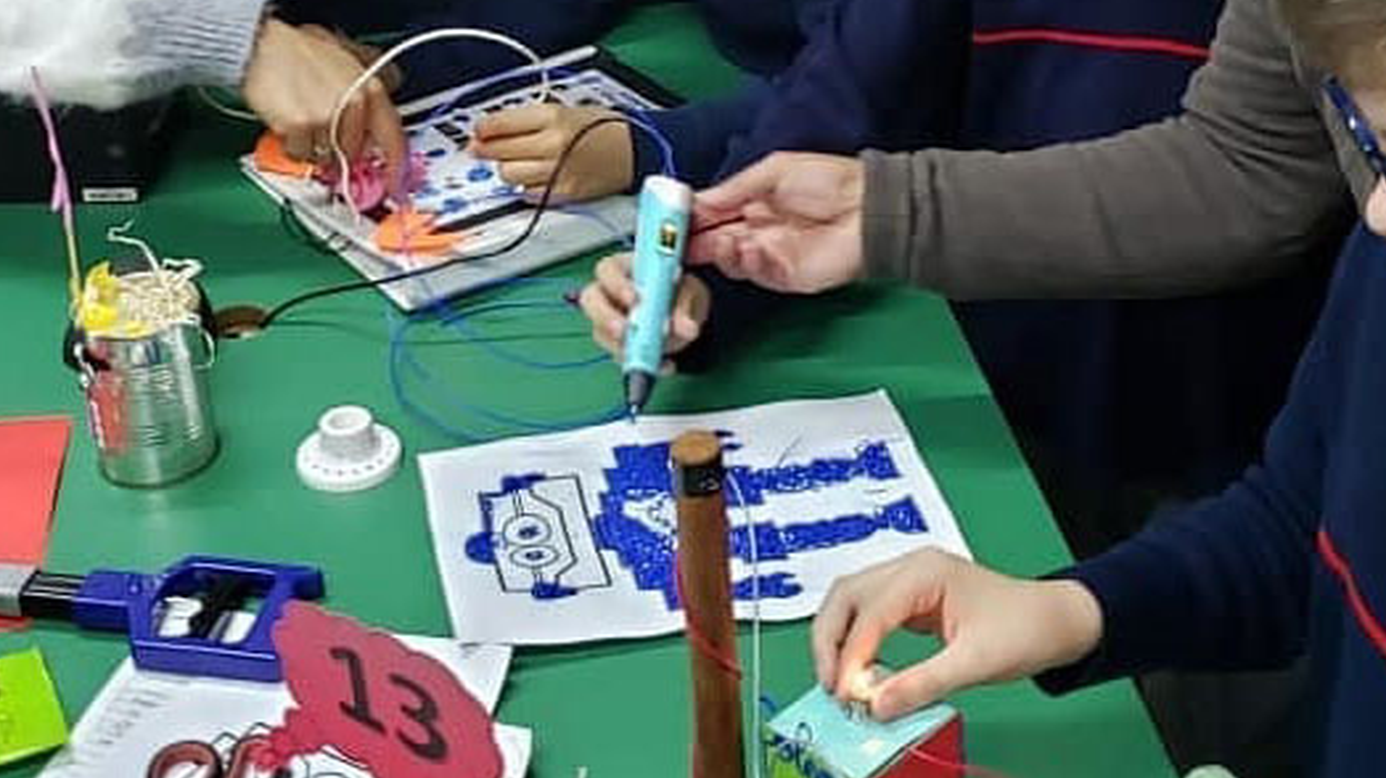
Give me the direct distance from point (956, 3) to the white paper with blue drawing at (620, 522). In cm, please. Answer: 48.4 centimeters
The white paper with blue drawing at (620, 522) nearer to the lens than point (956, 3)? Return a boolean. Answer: true
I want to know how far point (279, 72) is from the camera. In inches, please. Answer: 67.6 inches
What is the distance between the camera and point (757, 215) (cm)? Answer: 153.6 centimeters
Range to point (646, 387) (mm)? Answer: 1473 millimeters
